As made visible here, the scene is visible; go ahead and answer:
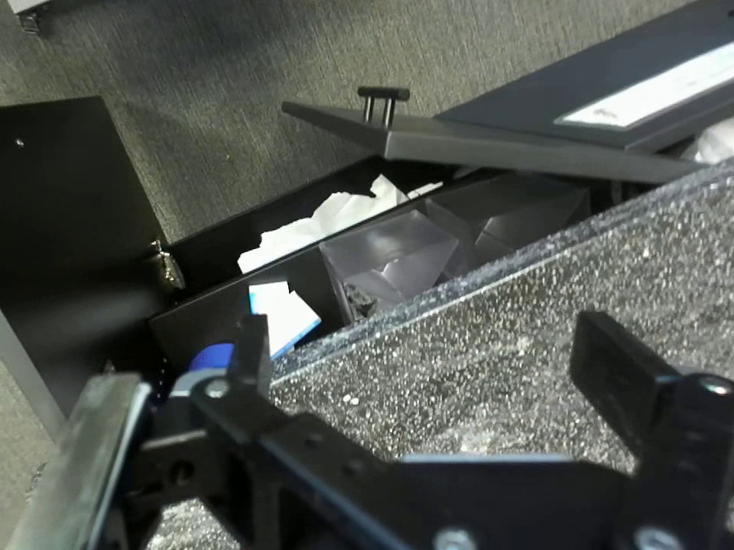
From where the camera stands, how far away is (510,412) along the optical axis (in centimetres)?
48.1

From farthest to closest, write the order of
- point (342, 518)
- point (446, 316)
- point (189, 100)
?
point (189, 100)
point (446, 316)
point (342, 518)

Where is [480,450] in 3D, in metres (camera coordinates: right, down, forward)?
(0.095, 0.149, 0.483)

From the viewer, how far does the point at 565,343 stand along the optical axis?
473 millimetres

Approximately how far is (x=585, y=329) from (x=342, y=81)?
2.654ft

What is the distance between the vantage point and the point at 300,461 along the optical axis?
0.087 metres

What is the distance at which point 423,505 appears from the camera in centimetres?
7.6

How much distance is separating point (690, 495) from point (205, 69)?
881 mm

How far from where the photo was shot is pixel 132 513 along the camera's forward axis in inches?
3.20

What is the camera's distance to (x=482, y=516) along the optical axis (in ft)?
0.273

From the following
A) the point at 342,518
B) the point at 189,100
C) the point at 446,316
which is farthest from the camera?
the point at 189,100

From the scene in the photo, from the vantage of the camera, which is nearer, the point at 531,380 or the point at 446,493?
the point at 446,493

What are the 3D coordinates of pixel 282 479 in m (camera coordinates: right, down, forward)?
(-0.014, 0.033, 0.091)

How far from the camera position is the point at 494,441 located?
48.4cm

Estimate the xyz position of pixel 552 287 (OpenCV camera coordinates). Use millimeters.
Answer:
(145, 10, 452)

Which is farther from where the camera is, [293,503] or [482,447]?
[482,447]

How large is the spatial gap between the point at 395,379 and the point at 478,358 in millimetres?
69

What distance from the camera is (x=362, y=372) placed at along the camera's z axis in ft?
1.428

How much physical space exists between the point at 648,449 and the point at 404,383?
0.358 meters

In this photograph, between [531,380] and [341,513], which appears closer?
[341,513]

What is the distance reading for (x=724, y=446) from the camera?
0.096 meters

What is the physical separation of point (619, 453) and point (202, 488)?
501 mm

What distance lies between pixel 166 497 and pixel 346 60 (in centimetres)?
86.6
